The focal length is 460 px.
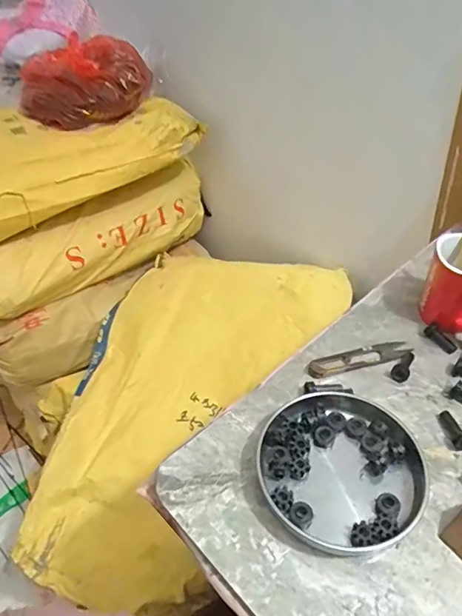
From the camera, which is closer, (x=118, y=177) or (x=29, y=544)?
(x=29, y=544)

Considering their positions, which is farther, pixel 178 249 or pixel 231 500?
pixel 178 249

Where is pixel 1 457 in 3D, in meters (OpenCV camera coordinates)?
(-0.690, 0.450, 1.373)

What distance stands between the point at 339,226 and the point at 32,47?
42.18 inches

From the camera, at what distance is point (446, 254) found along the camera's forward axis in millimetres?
540

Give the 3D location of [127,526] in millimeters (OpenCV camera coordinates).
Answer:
(-185, 393, 821)

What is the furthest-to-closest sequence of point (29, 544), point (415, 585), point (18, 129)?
point (18, 129) > point (29, 544) > point (415, 585)

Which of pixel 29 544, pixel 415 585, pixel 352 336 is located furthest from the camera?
pixel 29 544

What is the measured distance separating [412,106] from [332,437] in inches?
51.94

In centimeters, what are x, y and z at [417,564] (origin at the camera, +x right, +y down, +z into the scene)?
(14.6, 20.0, 35.6)

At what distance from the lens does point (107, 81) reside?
97.1cm

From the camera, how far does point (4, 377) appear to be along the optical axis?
1064 millimetres

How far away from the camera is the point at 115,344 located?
0.972 metres

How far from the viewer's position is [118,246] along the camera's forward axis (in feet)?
3.507

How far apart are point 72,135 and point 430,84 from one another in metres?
1.044

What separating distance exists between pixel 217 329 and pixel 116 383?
23.3 cm

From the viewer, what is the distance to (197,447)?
439 millimetres

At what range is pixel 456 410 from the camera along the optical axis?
1.498ft

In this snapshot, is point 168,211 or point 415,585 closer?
point 415,585

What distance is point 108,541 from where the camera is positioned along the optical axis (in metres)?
0.823

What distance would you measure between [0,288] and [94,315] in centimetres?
22.8

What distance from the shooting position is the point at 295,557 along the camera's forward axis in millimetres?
365

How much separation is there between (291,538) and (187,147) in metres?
0.871
